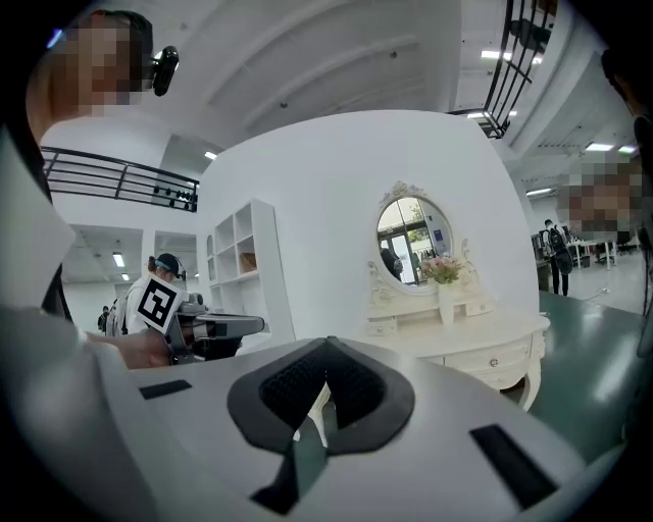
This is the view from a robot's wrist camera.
distance camera pixel column 303, row 270
[centimetres] Leave out the unit. Answer: 121.2
Could you estimate how far pixel column 329, row 282 is from the camera? [centimetres] Leave out the unit. Answer: 111.0
Check the photo: how much farther is pixel column 235, row 140 than pixel column 225, row 259? [centimetres] Leave out the unit. Answer: 178.6
I need to know which is nearer the camera, pixel column 350, row 322 or pixel column 268, row 268. Answer: pixel column 350, row 322
i need the depth for pixel column 320, row 324
[centimetres] Leave out the unit. Answer: 112.6
how far away is pixel column 303, row 270 from pixel column 329, row 282
[centimetres] Leave out the unit. Answer: 24.0
